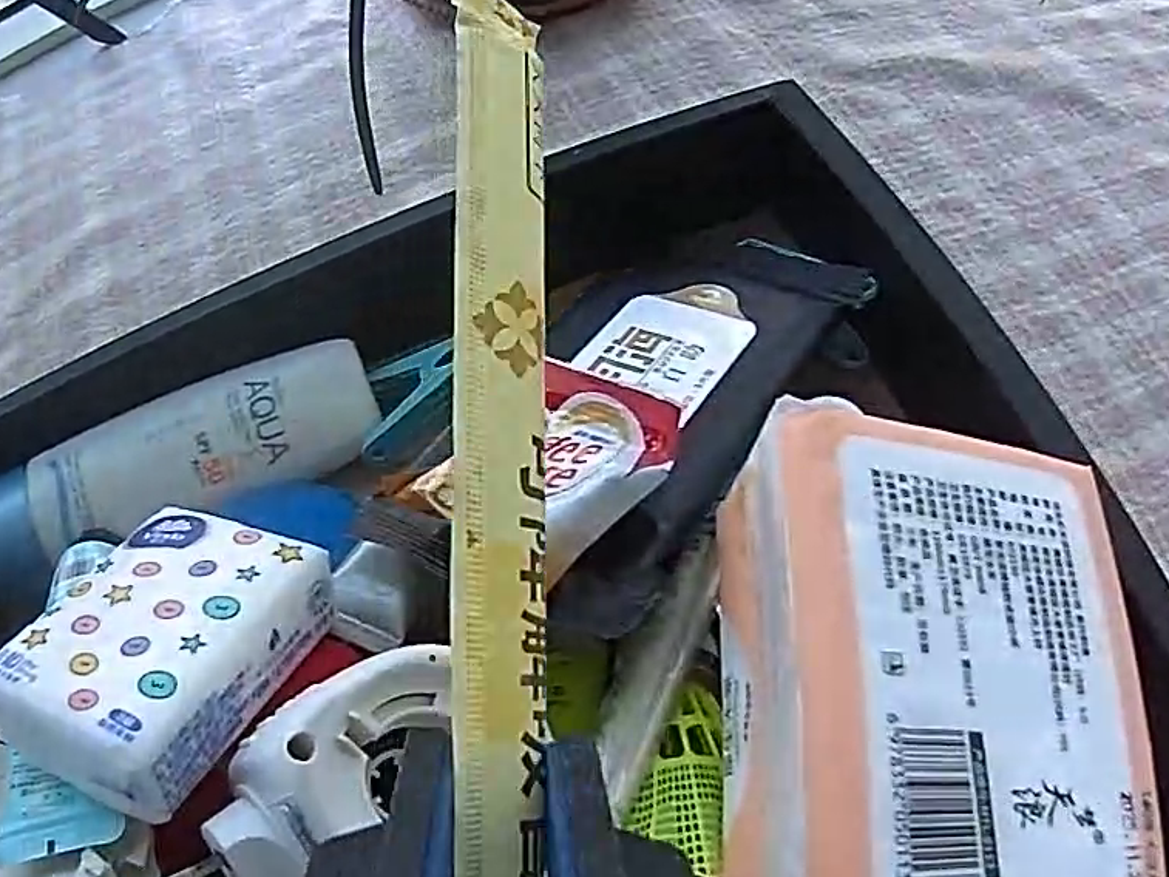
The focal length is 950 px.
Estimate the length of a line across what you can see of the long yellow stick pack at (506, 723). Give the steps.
Actual size ~ 1.1 cm
Endpoints: (453, 724), (546, 723)
Apparent size = sqrt((546 - 453)**2 + (724 - 723)**2) = 93 px
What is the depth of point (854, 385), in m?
0.266
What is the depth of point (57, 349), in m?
0.343
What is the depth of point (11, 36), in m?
0.461
